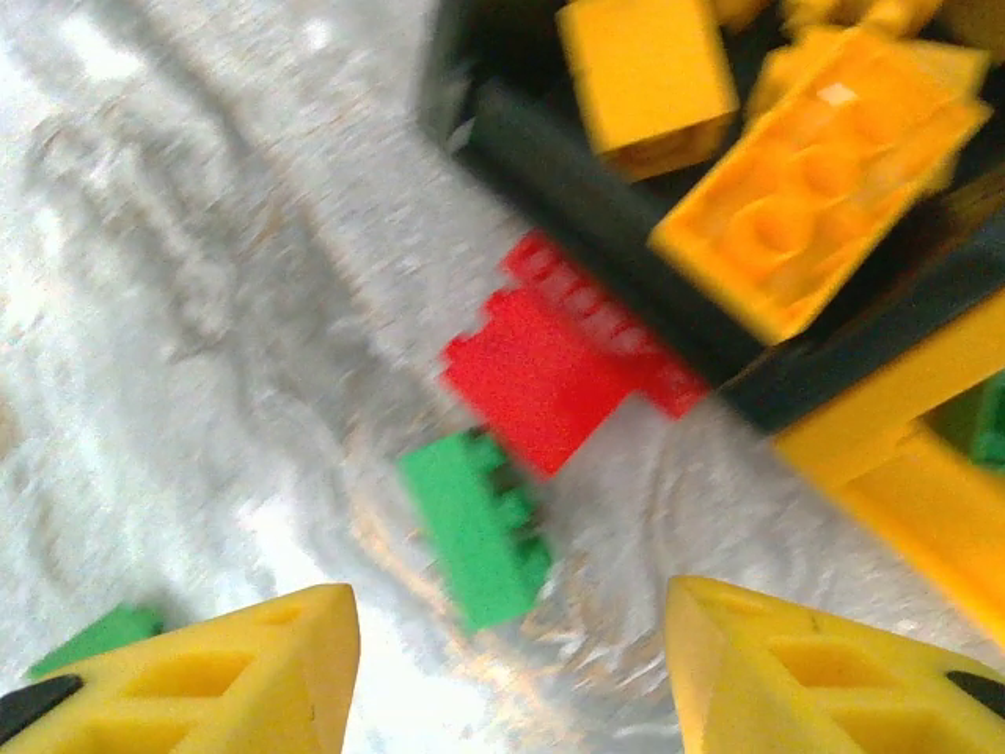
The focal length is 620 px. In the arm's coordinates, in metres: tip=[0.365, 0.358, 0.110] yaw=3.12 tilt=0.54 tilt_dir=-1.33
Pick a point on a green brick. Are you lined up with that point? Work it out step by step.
Green brick: at (476, 506)
Spot straight below the gripper: (558, 520)
Gap right in the picture ≈ -0.017 m
Gap up in the picture ≈ 0.009 m
Picture right, in the arm's axes = (cos(yaw), sin(yaw)) = (cos(3.12), sin(3.12)) = (-1.000, 0.022)
Picture up, in the arm's axes = (-sin(yaw), cos(yaw)) = (-0.022, -1.000)
Move = gap right * picture right + gap up * picture up = -0.017 * (-1.000, 0.022) + 0.009 * (-0.022, -1.000) = (0.017, -0.009) m
Target = tip + move = (0.365, 0.358) + (0.017, -0.009) = (0.382, 0.349) m
Length of the move = sqrt(0.017^2 + (-0.009)^2) = 0.019 m
Lined up (within 0.02 m)? 0.019 < 0.02, so yes
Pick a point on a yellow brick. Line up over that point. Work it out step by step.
Yellow brick: at (647, 58)
Spot straight below the gripper: (558, 520)
Gap right in the picture ≈ 0.029 m
Gap up in the picture ≈ 0.115 m
Picture right, in the arm's axes = (cos(yaw), sin(yaw)) = (cos(3.12), sin(3.12)) = (-1.000, 0.022)
Picture up, in the arm's axes = (-sin(yaw), cos(yaw)) = (-0.022, -1.000)
Move = gap right * picture right + gap up * picture up = 0.029 * (-1.000, 0.022) + 0.115 * (-0.022, -1.000) = (-0.032, -0.114) m
Target = tip + move = (0.365, 0.358) + (-0.032, -0.114) = (0.333, 0.244) m
Length of the move = sqrt((-0.032)^2 + (-0.114)^2) = 0.118 m
Lined up before the move (within 0.02 m)? 0.118 >= 0.02, so no
